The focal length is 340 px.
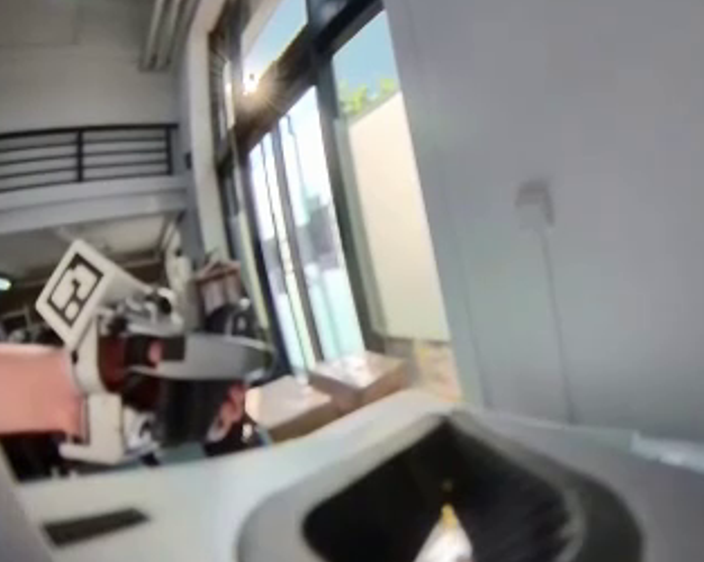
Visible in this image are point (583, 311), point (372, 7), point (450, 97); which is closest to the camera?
point (583, 311)

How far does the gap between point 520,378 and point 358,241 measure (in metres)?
1.191

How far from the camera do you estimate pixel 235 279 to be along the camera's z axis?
3383 millimetres

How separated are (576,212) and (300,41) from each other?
2114 millimetres

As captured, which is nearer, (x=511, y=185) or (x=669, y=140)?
(x=669, y=140)

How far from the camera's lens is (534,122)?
0.684 metres

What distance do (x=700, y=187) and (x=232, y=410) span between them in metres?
0.812

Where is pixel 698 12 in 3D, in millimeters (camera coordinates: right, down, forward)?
(629, -522, 310)

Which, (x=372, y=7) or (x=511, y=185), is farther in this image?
(x=372, y=7)

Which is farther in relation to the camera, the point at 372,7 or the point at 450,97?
the point at 372,7

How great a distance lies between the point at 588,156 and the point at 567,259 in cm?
24.9

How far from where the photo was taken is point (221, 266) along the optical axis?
335.3 centimetres

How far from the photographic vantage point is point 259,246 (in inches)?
127.69

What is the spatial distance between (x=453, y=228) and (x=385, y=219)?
754 millimetres

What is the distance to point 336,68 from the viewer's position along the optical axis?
188.2 cm

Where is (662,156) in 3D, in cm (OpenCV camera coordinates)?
(60.0, -24.5, 46.1)

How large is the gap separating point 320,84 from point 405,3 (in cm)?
107.5

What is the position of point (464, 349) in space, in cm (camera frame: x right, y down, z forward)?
(33.8, 21.7, 99.7)

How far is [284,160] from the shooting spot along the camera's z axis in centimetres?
258.0

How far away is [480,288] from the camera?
92.3 cm

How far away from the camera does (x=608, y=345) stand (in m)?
0.637

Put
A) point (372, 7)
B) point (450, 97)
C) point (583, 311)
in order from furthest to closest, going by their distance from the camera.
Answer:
point (372, 7) > point (450, 97) > point (583, 311)

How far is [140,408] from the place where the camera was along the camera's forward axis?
10.17 inches
